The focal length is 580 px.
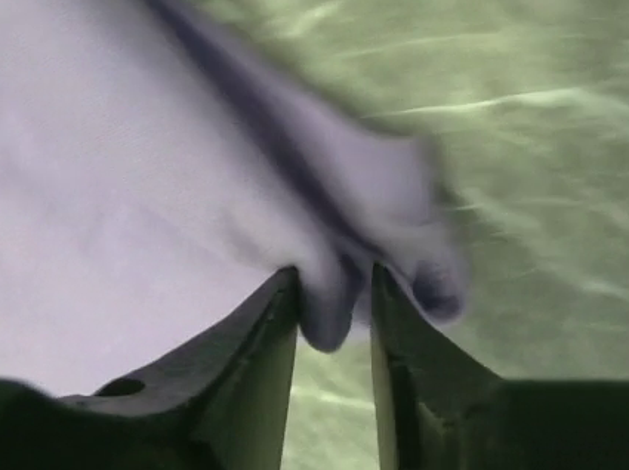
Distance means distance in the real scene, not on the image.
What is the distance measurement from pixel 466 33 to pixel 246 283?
9.0cm

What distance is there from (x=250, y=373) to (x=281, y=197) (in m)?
0.063

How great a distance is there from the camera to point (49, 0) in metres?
0.131

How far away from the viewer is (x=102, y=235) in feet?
0.574

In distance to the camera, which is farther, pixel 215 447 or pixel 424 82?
pixel 424 82

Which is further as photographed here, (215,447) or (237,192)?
(237,192)

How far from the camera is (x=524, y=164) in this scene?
12.3 centimetres

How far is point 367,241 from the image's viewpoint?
0.486ft

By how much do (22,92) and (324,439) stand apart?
0.154 metres

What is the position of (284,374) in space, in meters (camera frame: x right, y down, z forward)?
(-0.006, 0.029, 0.125)

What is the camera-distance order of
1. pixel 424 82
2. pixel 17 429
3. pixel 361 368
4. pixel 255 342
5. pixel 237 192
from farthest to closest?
pixel 361 368 → pixel 237 192 → pixel 424 82 → pixel 255 342 → pixel 17 429

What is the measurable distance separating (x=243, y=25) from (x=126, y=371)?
0.132 meters

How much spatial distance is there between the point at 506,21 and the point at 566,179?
0.120 ft

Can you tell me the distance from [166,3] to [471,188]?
82 millimetres

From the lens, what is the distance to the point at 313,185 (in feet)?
0.473

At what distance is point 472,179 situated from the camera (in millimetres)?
131

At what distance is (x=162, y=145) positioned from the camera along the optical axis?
0.144m

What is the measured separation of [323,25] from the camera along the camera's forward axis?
0.124 meters

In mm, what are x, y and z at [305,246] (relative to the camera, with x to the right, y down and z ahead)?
(-2, 3, 147)

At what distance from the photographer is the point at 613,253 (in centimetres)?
12.7

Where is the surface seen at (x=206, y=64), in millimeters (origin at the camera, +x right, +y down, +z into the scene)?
(-25, -40, 136)

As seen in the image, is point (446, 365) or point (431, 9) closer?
point (446, 365)

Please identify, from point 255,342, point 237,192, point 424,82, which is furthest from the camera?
point 237,192
